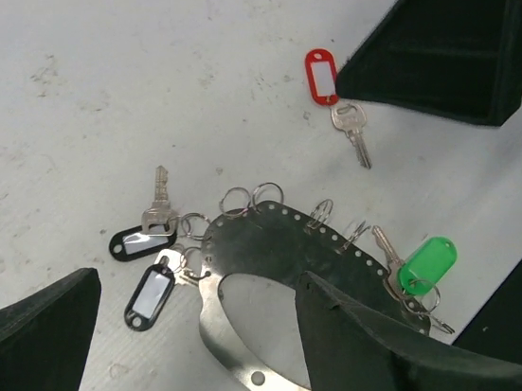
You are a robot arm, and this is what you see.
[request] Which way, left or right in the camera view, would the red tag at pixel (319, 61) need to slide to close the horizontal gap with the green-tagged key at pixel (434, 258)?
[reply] right
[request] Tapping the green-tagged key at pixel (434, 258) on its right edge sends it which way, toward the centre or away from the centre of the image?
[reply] toward the centre
